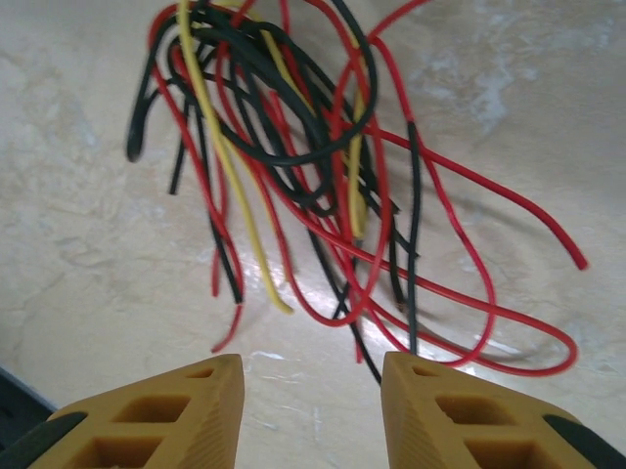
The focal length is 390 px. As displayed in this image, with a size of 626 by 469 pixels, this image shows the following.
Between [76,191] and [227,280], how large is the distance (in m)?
0.119

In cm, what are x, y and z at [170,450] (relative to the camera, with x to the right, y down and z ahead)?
(-2.0, 3.2, 5.6)

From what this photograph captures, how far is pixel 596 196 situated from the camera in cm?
15.1

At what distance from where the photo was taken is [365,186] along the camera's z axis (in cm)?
17.2

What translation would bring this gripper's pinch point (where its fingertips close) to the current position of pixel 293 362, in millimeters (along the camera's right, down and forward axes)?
(-10, 38, 120)

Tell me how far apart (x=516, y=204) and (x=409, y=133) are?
0.178 feet

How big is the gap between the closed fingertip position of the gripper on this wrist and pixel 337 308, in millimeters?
103

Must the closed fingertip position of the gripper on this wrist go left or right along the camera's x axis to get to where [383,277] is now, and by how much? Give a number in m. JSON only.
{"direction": "right", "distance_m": 0.035}

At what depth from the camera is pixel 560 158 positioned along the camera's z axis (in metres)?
0.152

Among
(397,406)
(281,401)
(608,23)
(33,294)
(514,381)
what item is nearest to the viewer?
(397,406)

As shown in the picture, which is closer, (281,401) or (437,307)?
(437,307)

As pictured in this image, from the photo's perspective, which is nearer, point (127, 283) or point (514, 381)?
point (514, 381)

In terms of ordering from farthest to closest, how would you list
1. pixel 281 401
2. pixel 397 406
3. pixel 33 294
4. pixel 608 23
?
pixel 33 294
pixel 281 401
pixel 608 23
pixel 397 406

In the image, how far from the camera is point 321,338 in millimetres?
205

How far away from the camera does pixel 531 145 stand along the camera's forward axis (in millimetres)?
155

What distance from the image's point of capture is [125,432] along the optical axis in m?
0.060

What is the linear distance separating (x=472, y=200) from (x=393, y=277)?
4.9cm

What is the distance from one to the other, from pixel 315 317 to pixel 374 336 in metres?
0.032

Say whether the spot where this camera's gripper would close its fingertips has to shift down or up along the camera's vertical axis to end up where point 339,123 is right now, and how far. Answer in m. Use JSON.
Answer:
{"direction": "up", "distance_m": 0.079}

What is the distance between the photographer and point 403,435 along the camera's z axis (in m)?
0.076

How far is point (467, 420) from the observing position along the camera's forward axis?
7.4 centimetres

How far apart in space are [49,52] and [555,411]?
29.5 centimetres

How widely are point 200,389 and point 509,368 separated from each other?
0.151 m

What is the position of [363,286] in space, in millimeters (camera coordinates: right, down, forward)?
(26, 27, 190)

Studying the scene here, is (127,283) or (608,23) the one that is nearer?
(608,23)

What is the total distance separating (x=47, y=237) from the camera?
0.264 metres

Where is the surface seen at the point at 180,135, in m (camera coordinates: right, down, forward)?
(-0.071, -0.053, 0.211)
